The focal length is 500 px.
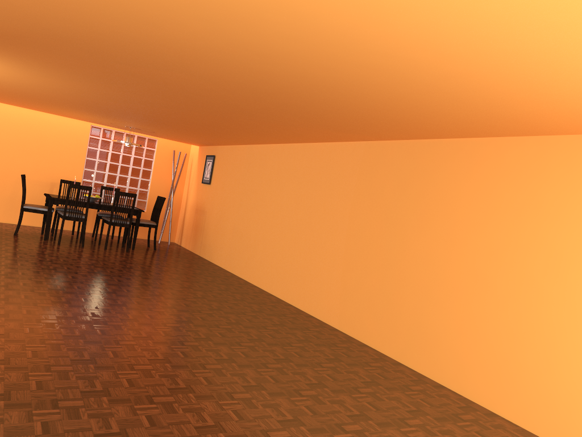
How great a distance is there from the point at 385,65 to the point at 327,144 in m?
2.89

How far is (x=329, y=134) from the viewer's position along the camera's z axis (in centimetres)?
454

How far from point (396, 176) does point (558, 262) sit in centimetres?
155

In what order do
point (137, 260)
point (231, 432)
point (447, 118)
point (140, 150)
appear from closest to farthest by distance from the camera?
1. point (231, 432)
2. point (447, 118)
3. point (137, 260)
4. point (140, 150)

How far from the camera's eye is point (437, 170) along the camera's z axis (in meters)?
3.76

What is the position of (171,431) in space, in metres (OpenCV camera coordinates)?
(-0.51, 0.91, 2.15)

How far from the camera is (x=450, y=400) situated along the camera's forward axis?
317cm

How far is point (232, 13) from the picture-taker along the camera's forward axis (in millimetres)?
1915

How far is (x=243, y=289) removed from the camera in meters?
5.63

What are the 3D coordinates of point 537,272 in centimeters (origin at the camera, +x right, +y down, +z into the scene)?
(145, 32, 297)

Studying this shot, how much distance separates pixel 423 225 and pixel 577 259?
120cm

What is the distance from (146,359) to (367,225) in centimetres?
222

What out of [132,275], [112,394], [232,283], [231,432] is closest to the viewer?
[231,432]

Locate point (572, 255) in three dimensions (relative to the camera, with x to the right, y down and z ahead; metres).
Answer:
(1.57, 0.20, 2.81)

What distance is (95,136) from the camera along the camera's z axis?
807 centimetres

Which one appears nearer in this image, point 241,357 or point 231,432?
point 231,432

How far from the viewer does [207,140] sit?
23.7 feet

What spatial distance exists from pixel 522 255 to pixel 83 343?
271 centimetres

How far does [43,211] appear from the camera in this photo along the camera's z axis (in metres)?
6.70

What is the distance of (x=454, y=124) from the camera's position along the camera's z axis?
10.4 feet

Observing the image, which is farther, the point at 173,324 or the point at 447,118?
the point at 173,324

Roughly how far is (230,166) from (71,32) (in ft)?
15.2
